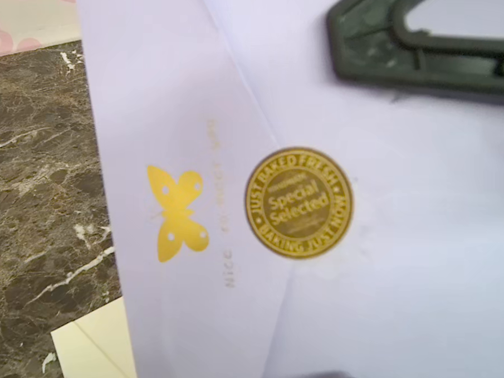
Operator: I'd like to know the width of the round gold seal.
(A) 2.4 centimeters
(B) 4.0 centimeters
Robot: A
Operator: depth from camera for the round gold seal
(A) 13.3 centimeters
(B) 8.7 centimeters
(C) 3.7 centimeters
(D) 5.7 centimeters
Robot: B
